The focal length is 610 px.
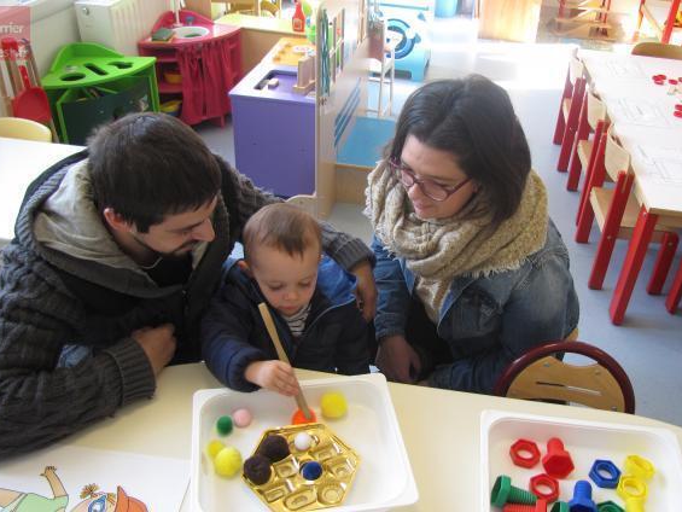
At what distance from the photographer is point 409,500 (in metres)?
0.78

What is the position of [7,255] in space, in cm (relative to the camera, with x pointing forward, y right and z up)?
(95, -51, 0)

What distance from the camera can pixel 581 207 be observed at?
283cm

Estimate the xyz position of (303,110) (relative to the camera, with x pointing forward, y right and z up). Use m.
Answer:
(2.68, -0.16, 0.64)

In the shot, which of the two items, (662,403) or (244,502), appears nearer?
(244,502)

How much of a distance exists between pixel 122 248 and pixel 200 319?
199 millimetres

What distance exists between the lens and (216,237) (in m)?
1.12

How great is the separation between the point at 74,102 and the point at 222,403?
2.17 metres

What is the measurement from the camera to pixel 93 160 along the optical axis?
915mm

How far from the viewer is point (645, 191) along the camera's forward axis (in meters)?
1.99

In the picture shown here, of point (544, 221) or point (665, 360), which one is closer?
point (544, 221)

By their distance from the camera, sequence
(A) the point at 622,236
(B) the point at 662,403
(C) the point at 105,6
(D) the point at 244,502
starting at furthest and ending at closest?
(C) the point at 105,6 > (A) the point at 622,236 > (B) the point at 662,403 > (D) the point at 244,502

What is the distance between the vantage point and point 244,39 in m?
3.63

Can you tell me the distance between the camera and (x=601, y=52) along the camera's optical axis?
3.21m

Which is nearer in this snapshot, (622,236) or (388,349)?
(388,349)

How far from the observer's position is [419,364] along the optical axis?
1.40m

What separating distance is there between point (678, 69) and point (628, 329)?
1.54 meters

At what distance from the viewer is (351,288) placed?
1224mm

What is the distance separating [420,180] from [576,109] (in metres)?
2.40

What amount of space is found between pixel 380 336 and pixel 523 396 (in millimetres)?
351

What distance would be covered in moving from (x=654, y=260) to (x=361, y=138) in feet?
4.94

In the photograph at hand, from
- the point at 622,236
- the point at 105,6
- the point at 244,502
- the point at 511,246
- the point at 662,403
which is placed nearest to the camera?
the point at 244,502

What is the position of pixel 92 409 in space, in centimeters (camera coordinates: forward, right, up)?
(93, -38, -23)
